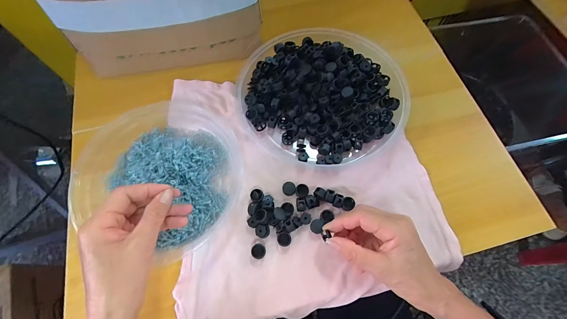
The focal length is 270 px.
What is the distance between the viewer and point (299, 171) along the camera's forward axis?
361 mm

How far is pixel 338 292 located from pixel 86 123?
1.392ft

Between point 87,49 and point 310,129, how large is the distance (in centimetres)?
32.8

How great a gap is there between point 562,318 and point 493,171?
718 mm

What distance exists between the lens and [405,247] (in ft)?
0.88

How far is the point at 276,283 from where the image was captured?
31.5cm

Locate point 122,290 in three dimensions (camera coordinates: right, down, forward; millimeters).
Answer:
(-134, 109, 224)

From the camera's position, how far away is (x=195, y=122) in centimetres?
39.2

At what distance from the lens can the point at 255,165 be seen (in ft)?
1.21

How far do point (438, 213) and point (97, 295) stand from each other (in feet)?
1.22

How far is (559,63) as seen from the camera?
549 mm

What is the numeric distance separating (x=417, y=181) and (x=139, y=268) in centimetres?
33.0

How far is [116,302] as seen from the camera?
0.22 m

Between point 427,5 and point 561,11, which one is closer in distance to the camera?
point 561,11

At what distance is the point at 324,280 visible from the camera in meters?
0.31

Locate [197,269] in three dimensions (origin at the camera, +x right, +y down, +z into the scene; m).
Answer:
(-0.100, 0.128, 0.313)

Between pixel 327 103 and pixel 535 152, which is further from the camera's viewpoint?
pixel 535 152

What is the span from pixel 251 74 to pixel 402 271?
1.051 ft

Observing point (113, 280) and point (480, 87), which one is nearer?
point (113, 280)

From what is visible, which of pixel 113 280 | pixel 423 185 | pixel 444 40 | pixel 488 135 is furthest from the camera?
pixel 444 40

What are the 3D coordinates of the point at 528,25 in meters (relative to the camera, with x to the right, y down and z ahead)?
(0.526, -0.287, 0.576)

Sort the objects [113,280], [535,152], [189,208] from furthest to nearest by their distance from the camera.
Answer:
[535,152] → [189,208] → [113,280]

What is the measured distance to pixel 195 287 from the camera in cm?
30.4
